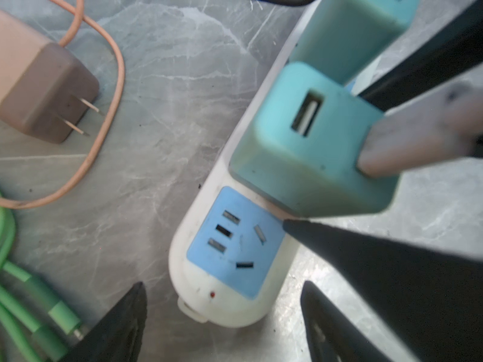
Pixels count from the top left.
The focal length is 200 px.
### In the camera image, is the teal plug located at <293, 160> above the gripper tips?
yes

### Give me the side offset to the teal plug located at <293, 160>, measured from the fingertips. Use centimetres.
1.7 right

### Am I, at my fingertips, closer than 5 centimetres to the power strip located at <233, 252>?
yes

